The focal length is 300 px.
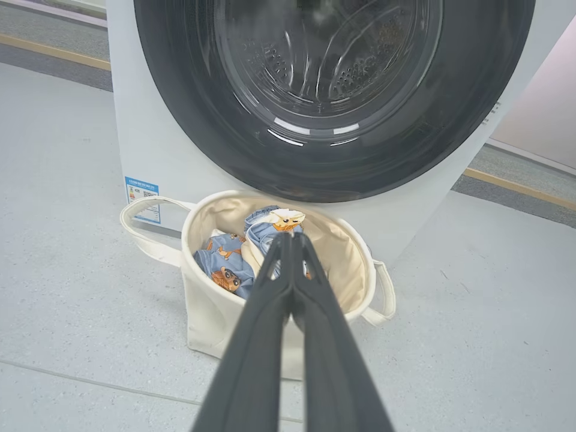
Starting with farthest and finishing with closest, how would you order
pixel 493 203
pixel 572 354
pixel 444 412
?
1. pixel 493 203
2. pixel 572 354
3. pixel 444 412

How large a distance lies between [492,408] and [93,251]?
88.7 centimetres

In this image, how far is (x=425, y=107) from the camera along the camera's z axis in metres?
0.396

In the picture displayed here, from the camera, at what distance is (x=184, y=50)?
402 millimetres

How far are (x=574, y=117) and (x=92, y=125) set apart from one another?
206.3cm

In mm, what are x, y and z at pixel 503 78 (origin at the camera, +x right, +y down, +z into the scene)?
(273, -174, 345)

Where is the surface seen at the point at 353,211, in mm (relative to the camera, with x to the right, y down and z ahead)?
(131, -9, 575)

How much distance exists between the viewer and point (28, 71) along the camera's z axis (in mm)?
1162

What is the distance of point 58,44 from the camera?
43.39 inches

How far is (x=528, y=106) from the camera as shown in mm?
1286

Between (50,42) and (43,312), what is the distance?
44.08 inches

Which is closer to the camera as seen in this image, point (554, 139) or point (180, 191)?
point (180, 191)

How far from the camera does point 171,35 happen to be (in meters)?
0.385

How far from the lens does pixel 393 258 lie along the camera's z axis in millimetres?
657

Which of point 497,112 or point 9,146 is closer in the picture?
point 497,112

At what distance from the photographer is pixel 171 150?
53.7 centimetres

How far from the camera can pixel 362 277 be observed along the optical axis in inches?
18.46

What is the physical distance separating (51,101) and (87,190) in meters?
0.551

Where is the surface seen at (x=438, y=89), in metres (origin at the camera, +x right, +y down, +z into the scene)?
(0.204, -0.171, 0.377)

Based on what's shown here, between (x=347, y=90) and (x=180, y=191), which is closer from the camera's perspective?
(x=347, y=90)

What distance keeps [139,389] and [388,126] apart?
56.5 centimetres

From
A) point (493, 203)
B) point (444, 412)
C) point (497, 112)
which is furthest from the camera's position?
point (493, 203)

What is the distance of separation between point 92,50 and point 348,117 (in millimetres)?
1188
